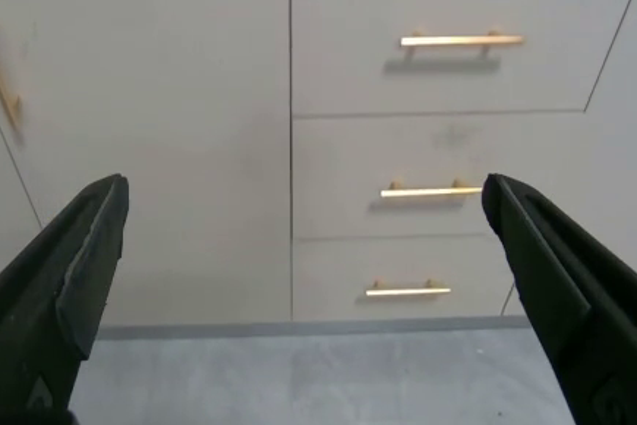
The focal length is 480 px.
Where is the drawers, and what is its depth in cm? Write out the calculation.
Location: (450, 97)
Edges: (294, 30), (618, 23)
Size in the image = sqrt((618 - 294)**2 + (30 - 23)**2) = 324 px
True size ~ 37.7 cm
Distance = focal length * true size / size in the image = 480 * 37.7 / 324 = 55.9 cm
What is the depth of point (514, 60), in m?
0.576
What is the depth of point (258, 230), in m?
0.728
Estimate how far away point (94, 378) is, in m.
0.924
